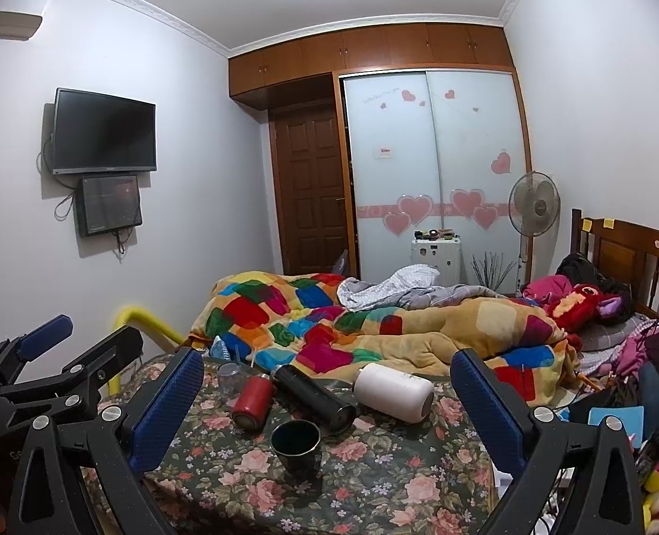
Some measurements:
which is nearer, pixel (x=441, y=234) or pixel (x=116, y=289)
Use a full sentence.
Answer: Between pixel (x=441, y=234) and pixel (x=116, y=289), the one more in the foreground is pixel (x=116, y=289).
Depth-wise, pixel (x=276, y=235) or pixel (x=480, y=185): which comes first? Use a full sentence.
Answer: Comparing pixel (x=276, y=235) and pixel (x=480, y=185), the smaller distance from the camera belongs to pixel (x=480, y=185).
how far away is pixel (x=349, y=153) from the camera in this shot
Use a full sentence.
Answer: Pixel (x=349, y=153) lies at roughly 2.29 metres from the camera.
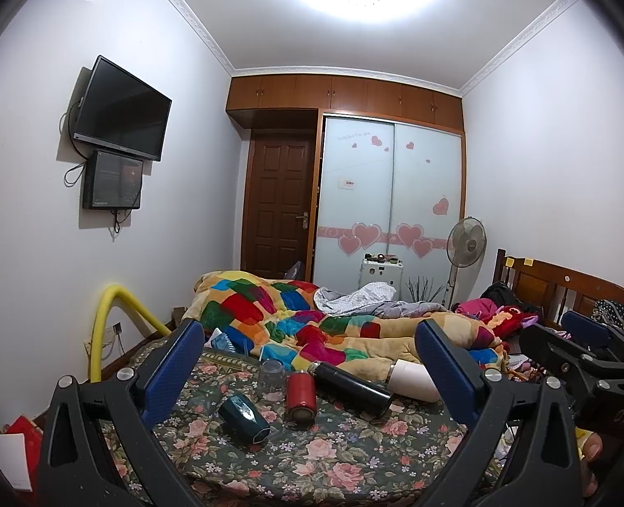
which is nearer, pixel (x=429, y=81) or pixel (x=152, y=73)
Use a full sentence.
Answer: Between pixel (x=429, y=81) and pixel (x=152, y=73), the one more in the foreground is pixel (x=152, y=73).
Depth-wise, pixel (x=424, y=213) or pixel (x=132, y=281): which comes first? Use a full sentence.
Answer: Comparing pixel (x=424, y=213) and pixel (x=132, y=281), the smaller distance from the camera belongs to pixel (x=132, y=281).
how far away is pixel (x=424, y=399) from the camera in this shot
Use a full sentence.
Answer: Pixel (x=424, y=399) lies at roughly 0.47 metres from the camera.
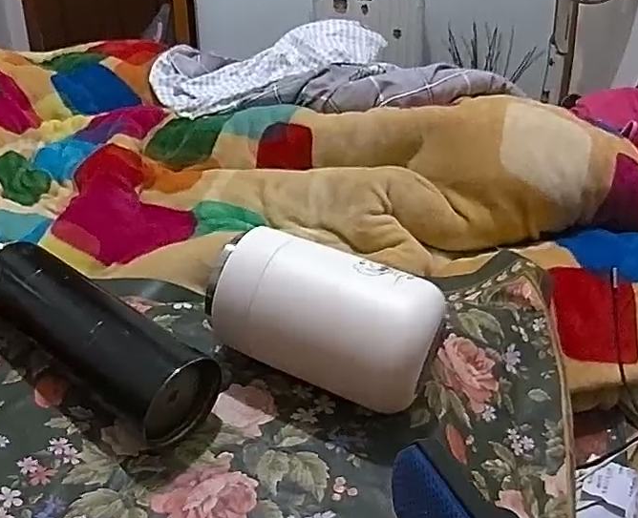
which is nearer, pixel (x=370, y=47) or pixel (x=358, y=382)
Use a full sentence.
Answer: Between pixel (x=370, y=47) and pixel (x=358, y=382), the one more in the foreground is pixel (x=358, y=382).
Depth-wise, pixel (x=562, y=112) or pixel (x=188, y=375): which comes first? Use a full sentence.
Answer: Comparing pixel (x=562, y=112) and pixel (x=188, y=375), the smaller distance from the camera belongs to pixel (x=188, y=375).
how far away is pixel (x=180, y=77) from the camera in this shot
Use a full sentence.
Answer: Pixel (x=180, y=77) lies at roughly 1.07 metres from the camera.
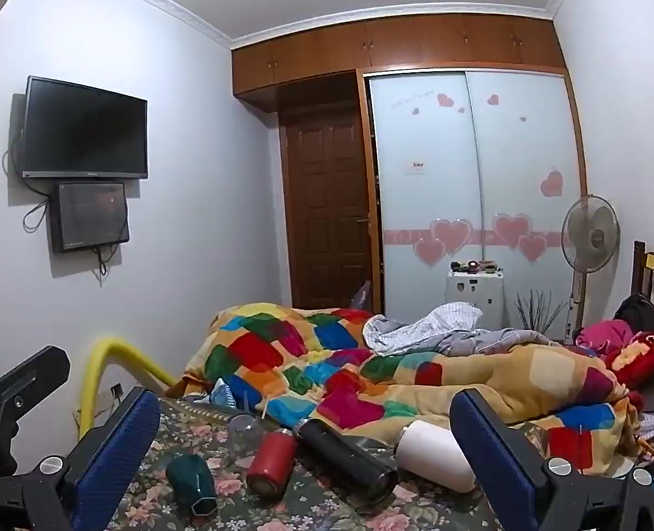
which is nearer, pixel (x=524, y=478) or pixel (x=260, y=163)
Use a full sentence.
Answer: Between pixel (x=524, y=478) and pixel (x=260, y=163), the one more in the foreground is pixel (x=524, y=478).
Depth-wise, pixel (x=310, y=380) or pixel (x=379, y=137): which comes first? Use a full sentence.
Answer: Comparing pixel (x=310, y=380) and pixel (x=379, y=137), the smaller distance from the camera belongs to pixel (x=310, y=380).
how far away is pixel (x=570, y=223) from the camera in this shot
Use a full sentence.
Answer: Pixel (x=570, y=223) lies at roughly 1.52 metres from the camera.
